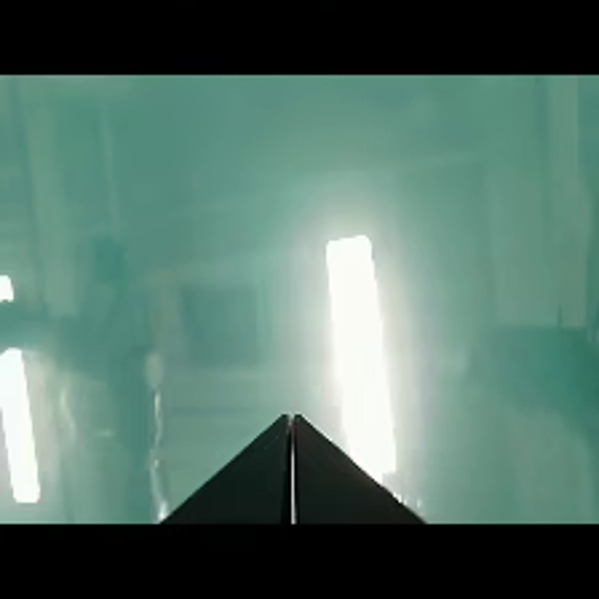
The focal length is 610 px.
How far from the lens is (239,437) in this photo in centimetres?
31.7

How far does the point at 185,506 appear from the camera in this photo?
0.370 feet

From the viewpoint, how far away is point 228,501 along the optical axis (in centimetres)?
11.4

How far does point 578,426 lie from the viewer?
246 mm
